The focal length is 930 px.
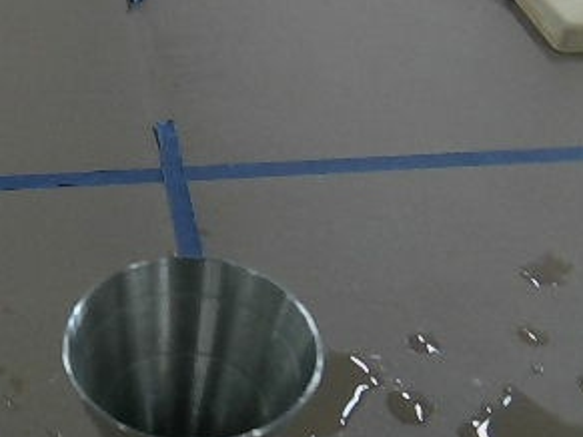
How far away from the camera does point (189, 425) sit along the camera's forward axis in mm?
197

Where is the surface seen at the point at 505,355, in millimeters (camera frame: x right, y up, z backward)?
(75, -49, -342)

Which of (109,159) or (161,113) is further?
(161,113)

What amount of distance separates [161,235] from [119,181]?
0.039 metres

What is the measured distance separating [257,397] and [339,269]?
0.179 m

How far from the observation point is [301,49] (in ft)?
1.620

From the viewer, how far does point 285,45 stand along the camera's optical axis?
49.6 cm

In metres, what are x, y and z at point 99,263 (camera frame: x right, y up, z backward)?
(-0.073, -0.017, -0.352)

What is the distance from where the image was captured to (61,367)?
0.310 meters

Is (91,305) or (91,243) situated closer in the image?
(91,305)

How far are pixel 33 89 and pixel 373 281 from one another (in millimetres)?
192

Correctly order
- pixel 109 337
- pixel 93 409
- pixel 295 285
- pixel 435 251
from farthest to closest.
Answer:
pixel 435 251
pixel 295 285
pixel 109 337
pixel 93 409

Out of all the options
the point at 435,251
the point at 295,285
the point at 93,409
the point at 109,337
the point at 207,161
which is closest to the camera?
the point at 93,409

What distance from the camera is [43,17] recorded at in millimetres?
493

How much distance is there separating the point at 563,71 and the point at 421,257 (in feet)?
0.578

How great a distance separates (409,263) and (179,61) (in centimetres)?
17.2

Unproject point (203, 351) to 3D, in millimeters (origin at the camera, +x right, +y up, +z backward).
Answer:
(-18, -28, -193)

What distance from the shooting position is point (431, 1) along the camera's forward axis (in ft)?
1.803

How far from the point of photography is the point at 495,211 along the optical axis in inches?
16.02

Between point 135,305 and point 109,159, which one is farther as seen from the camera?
point 109,159

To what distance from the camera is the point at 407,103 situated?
46.5 centimetres

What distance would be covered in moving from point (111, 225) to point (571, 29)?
0.272 metres

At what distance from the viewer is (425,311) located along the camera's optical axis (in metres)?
0.354
